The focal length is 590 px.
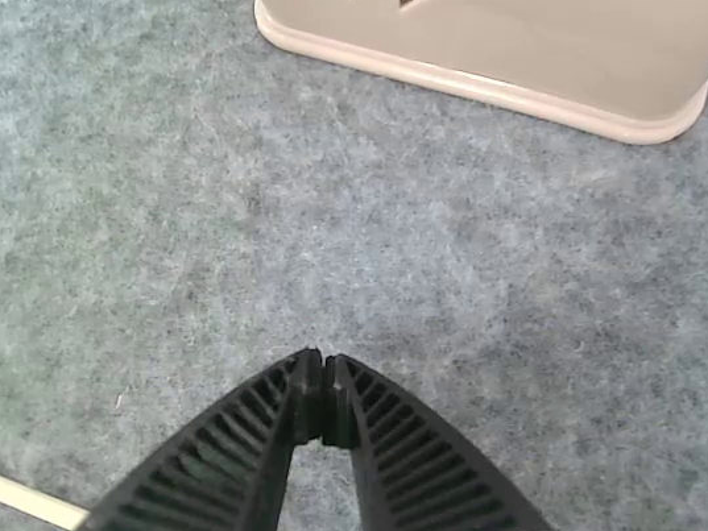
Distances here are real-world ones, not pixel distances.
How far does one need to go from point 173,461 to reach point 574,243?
0.398 ft

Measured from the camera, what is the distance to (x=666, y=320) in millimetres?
156

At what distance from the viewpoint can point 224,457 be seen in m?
0.093

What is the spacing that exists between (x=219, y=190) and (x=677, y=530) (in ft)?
0.503

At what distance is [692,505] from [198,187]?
0.160 m

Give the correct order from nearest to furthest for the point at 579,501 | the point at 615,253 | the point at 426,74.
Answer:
1. the point at 579,501
2. the point at 615,253
3. the point at 426,74

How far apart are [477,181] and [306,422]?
93mm

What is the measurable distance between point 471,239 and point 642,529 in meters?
0.084

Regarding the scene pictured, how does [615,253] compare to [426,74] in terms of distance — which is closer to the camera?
[615,253]

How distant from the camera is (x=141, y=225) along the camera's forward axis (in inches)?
7.24

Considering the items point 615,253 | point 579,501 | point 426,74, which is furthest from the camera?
point 426,74

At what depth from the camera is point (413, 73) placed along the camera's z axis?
18.7 centimetres

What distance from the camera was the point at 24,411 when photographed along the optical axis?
6.60 inches

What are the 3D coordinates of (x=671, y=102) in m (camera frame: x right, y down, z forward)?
(0.087, -0.045, 0.163)

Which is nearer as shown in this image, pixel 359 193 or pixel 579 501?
pixel 579 501

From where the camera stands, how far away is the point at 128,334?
172mm

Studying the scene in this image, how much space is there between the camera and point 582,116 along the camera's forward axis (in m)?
0.175

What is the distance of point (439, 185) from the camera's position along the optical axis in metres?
0.177

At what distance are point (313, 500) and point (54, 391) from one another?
7.9 centimetres

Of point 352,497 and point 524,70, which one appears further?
point 524,70

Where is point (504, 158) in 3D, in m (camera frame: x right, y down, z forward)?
(0.045, -0.032, 0.178)

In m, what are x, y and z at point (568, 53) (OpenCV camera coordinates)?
(0.057, -0.056, 0.157)

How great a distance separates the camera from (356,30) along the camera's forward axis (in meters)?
0.183
